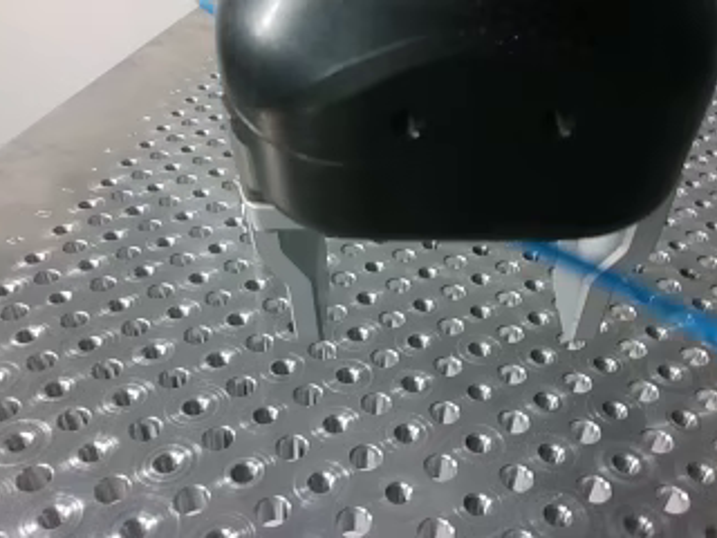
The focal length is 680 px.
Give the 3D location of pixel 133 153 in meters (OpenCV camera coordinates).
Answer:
(-0.104, -0.053, 0.325)

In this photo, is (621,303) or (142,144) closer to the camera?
(621,303)

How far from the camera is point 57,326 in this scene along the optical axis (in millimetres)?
221

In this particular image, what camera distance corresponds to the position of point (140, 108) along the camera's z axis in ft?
1.212

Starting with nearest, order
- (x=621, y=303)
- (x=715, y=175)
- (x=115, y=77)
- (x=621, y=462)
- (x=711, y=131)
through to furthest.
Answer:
(x=621, y=462) < (x=621, y=303) < (x=715, y=175) < (x=711, y=131) < (x=115, y=77)

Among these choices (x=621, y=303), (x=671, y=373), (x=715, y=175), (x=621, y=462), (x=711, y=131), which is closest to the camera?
(x=621, y=462)

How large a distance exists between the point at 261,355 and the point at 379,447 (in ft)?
0.168

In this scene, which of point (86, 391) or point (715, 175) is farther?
point (715, 175)

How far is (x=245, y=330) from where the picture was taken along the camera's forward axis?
222 mm

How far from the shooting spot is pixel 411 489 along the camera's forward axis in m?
0.172

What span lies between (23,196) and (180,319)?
11.0 cm

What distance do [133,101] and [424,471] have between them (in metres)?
0.282

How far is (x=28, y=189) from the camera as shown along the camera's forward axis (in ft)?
0.962

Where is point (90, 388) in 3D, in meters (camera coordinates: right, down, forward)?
(-0.076, 0.034, 0.199)

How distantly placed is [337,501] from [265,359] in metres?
0.056

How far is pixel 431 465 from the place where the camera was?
179mm

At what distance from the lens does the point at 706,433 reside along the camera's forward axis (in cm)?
19.0

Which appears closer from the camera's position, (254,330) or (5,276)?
(254,330)

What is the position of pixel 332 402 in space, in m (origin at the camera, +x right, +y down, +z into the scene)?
(-0.007, 0.039, 0.196)

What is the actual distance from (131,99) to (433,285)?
222 mm

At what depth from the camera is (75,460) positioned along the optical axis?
7.00 inches

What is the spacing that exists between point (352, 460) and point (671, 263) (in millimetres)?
159

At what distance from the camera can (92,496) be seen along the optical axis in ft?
0.554
